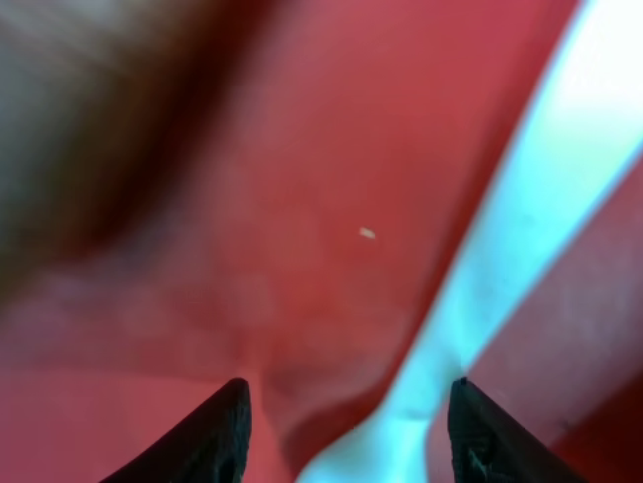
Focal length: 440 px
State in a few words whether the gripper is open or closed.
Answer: open
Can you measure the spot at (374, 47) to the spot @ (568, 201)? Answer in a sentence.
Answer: The distance of the spot at (374, 47) from the spot @ (568, 201) is about 4.9 centimetres.
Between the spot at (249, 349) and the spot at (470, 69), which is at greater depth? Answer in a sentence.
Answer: Comparing the spot at (249, 349) with the spot at (470, 69), the object at greater depth is the spot at (249, 349).
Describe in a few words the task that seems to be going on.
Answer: reaching for a long, pale object
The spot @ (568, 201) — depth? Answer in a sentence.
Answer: The spot @ (568, 201) sits 8.5 centimetres from the camera.
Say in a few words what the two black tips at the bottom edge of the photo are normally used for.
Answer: grasping and holding things
